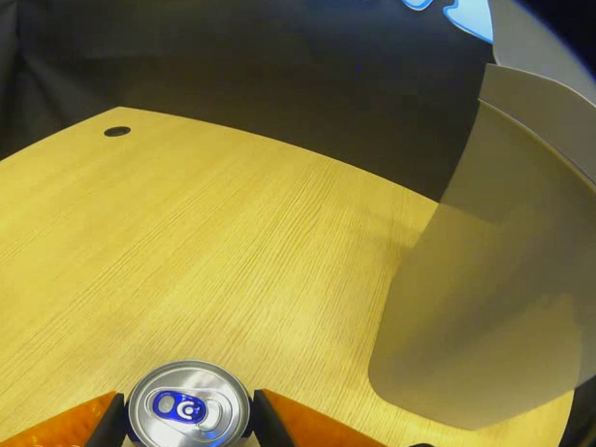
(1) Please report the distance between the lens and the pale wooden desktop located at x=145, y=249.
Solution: 29.5 cm.
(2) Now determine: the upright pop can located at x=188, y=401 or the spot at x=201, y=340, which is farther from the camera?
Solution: The spot at x=201, y=340.
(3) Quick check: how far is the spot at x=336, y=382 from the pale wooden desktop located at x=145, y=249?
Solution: 24.2 cm.
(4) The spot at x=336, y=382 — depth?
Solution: 23.4 cm.
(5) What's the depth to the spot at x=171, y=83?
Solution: 55.8 cm.
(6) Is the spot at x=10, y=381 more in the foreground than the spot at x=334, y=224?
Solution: Yes.
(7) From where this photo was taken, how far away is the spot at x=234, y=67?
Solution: 50.3 cm.
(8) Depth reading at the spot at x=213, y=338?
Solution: 23.7 cm.
